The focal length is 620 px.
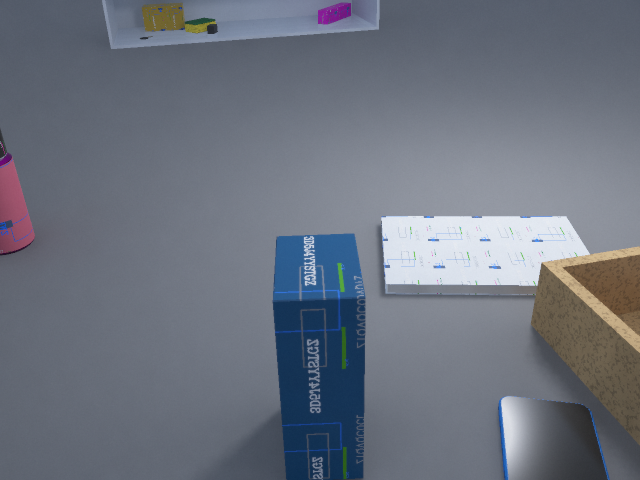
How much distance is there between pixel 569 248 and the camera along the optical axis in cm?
74.4

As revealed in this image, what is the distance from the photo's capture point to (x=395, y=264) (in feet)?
2.369

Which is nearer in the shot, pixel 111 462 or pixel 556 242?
pixel 111 462

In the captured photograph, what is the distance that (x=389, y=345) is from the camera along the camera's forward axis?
0.615 m

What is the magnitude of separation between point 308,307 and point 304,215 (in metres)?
0.479

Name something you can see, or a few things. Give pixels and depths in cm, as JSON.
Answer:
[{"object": "box", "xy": [320, 355], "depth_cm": 41.5}]

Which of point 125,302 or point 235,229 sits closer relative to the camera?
point 125,302

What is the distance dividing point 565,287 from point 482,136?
1.994 ft

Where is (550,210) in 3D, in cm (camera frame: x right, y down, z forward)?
(32.2, -4.1, 86.2)

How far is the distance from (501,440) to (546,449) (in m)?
0.034

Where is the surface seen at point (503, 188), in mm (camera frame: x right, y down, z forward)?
(276, -77, 929)

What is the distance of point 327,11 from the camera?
2049 mm

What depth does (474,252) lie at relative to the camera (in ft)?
2.432

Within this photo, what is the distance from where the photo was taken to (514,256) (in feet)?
2.398

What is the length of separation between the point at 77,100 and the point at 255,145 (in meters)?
0.534

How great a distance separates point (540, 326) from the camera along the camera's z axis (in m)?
0.621

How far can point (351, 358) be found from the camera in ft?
1.368

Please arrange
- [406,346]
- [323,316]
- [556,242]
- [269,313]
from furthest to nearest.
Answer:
[556,242] → [269,313] → [406,346] → [323,316]
